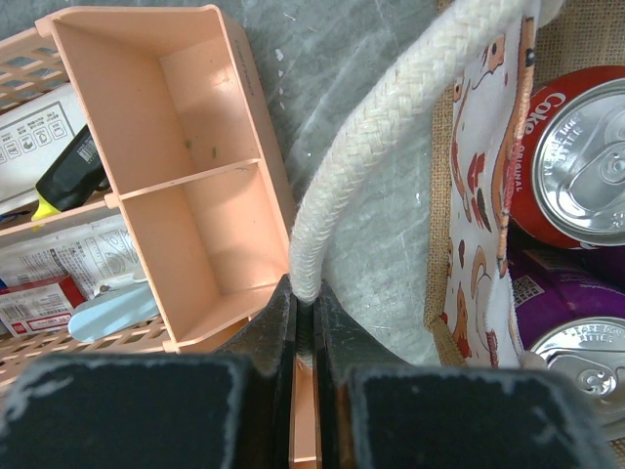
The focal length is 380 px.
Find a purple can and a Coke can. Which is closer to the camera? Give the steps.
Purple can: at (557, 292), depth ~ 15.0 cm
Coke can: at (569, 170), depth ~ 12.6 cm
Comparison: 12.6 < 15.0
Closer to the camera: Coke can
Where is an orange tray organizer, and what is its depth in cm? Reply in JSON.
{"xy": [163, 78], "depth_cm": 24.7}
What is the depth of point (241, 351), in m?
0.082
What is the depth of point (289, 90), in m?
0.242
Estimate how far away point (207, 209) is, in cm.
24.4
